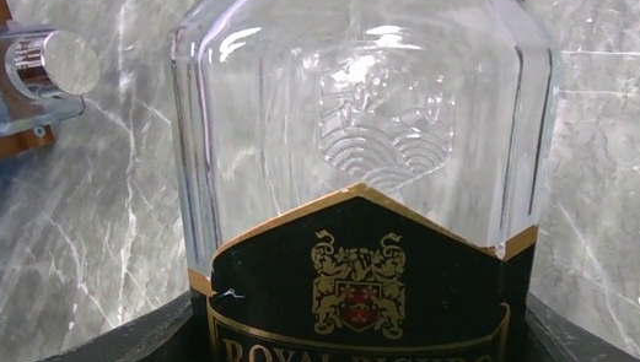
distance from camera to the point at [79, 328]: 31.9cm
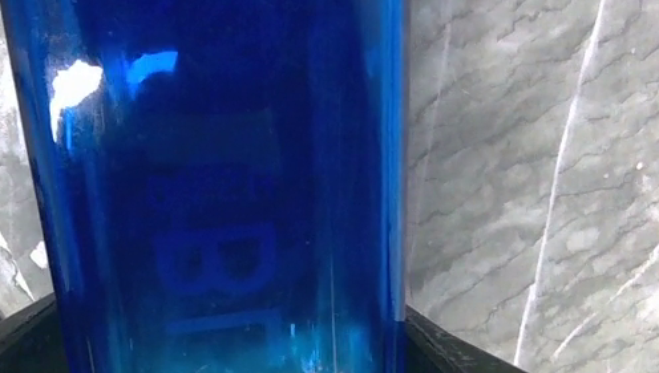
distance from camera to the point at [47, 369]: 10.6cm
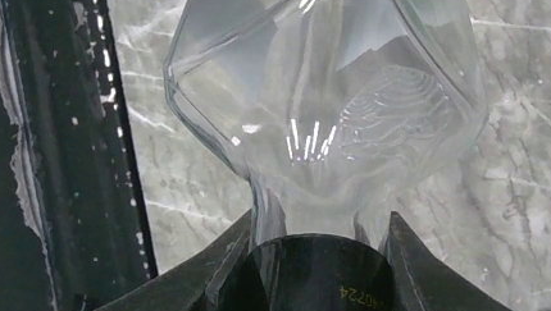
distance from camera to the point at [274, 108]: 12.1cm
